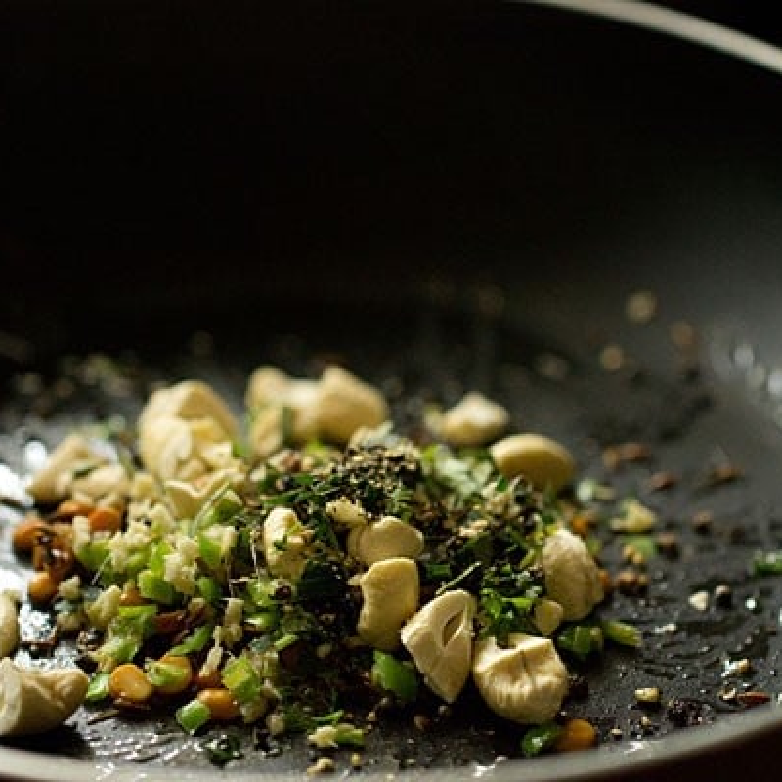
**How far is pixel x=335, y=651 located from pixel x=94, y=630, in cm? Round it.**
4

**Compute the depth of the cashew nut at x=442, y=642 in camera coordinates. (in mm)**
325

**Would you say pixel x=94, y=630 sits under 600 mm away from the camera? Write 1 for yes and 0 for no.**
1

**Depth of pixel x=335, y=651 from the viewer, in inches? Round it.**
13

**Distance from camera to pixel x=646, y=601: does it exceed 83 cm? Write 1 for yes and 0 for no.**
0

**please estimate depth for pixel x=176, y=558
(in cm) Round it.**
34

